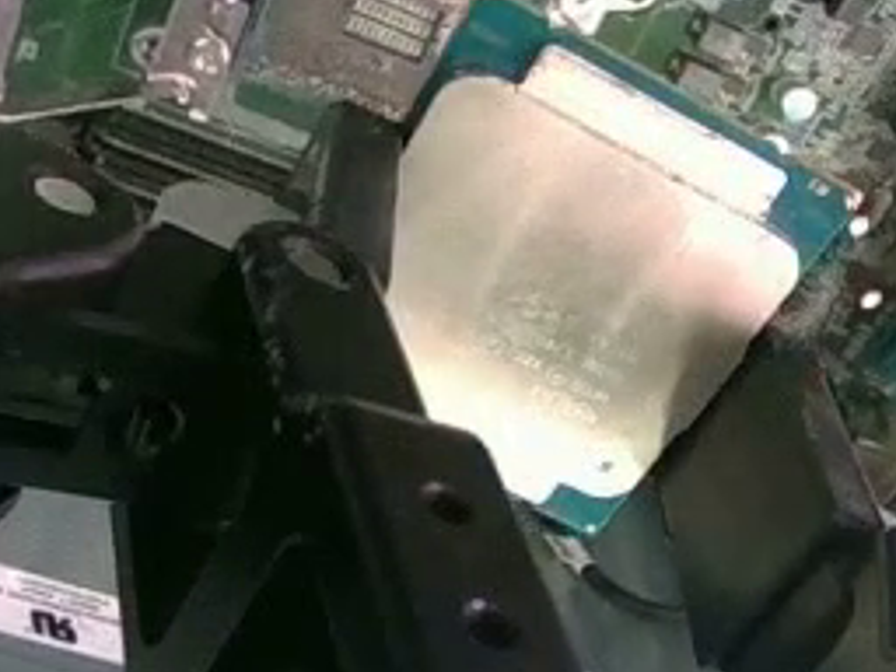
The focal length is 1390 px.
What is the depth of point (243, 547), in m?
0.095
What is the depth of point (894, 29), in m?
0.317
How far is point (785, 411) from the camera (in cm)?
13.9
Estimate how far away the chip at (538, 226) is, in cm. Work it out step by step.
Physical span ≈ 4.4 cm
Edge pixels: (415, 120), (721, 383)
Span in pixels = sqrt((721 - 415)^2 + (383 - 120)^2) = 403 px
Distance = focal length * physical span / span in pixels = 1390 * 4.4 / 403 = 15.2 cm
